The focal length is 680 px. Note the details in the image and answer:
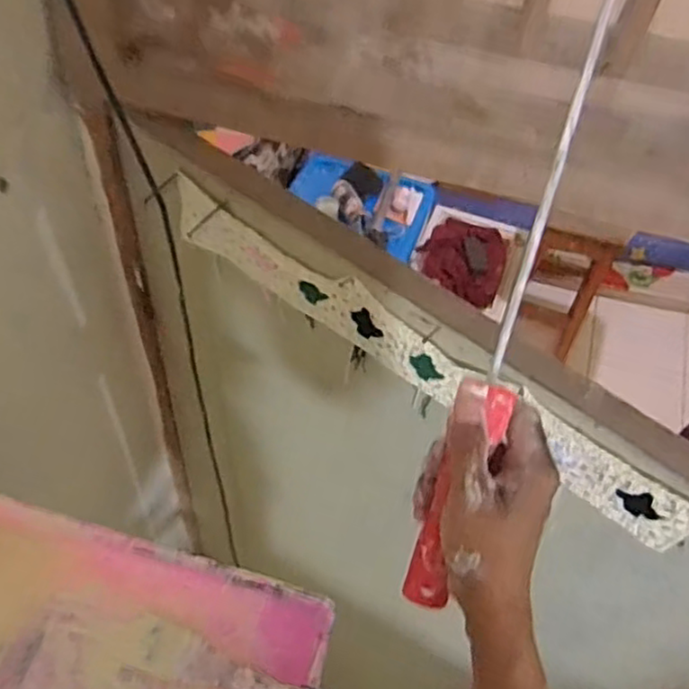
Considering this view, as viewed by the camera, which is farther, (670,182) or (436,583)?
(670,182)

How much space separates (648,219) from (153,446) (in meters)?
0.95

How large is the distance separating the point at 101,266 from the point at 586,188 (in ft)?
1.96

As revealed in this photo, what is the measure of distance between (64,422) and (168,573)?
1.468 feet

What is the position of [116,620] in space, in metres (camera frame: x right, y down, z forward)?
(-0.198, 0.239, 0.549)

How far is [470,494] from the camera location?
1.182 ft

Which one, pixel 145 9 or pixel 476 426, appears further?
pixel 145 9

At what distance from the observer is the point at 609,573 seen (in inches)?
26.36

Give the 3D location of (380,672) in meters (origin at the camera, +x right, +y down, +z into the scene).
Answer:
(0.062, 0.571, 1.127)

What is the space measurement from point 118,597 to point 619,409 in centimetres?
44.9

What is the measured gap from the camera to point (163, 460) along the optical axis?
54.60 inches

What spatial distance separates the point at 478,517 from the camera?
1.174 ft

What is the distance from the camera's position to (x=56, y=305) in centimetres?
84.1

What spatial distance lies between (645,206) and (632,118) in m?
0.08

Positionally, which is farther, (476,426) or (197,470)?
(197,470)

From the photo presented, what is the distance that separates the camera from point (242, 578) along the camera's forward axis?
570 millimetres

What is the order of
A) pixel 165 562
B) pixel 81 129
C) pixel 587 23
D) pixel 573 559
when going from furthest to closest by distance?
pixel 81 129 → pixel 573 559 → pixel 587 23 → pixel 165 562

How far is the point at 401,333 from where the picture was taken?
0.65 meters

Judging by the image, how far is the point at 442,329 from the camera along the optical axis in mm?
604

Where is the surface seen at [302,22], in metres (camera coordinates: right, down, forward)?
(-0.043, -0.301, 0.687)

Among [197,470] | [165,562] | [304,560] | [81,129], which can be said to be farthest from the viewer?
[197,470]

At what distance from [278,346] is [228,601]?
34.6 cm

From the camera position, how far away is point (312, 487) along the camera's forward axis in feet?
3.83
